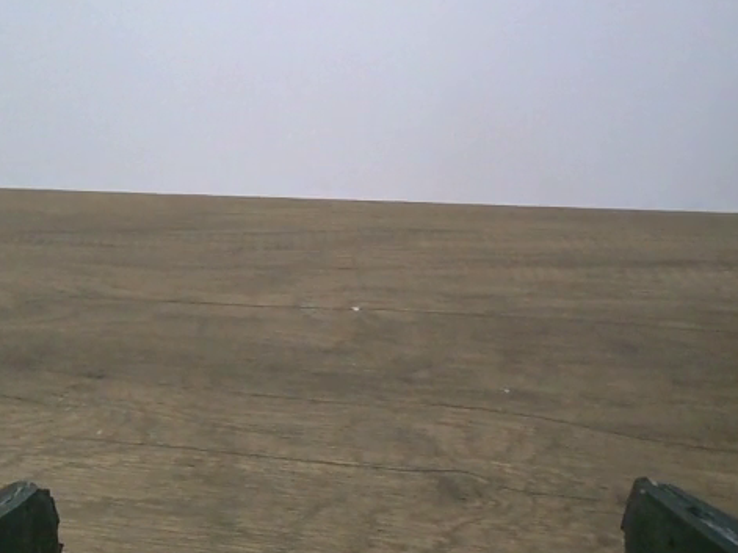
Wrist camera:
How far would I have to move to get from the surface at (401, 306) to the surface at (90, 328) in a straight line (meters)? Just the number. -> 0.185
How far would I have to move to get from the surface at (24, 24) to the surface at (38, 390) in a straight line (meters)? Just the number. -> 0.322
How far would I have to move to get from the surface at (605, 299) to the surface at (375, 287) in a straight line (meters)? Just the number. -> 0.143
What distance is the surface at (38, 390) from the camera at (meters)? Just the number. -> 0.297
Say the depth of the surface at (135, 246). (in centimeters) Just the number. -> 43.5
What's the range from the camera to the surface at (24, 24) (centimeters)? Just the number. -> 46.5
